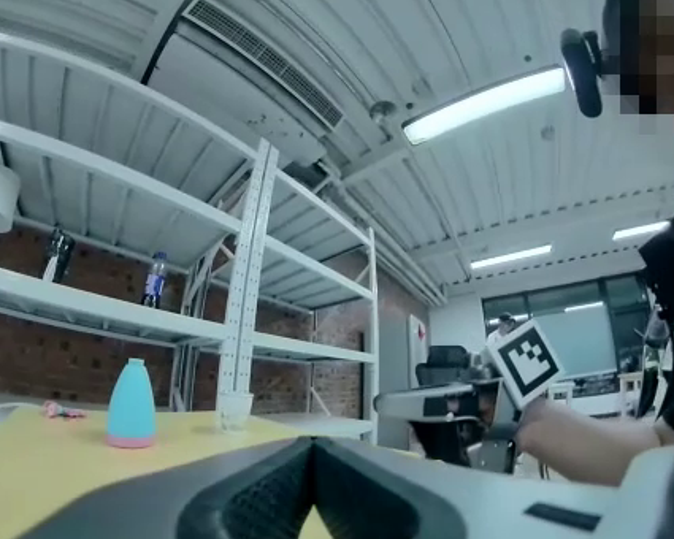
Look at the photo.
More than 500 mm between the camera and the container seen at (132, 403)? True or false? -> False
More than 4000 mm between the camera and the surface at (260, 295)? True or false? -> False
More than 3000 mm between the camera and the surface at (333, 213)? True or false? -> False
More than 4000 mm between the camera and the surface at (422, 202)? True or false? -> False
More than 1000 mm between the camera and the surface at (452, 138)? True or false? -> True
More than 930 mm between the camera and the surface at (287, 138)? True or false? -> True
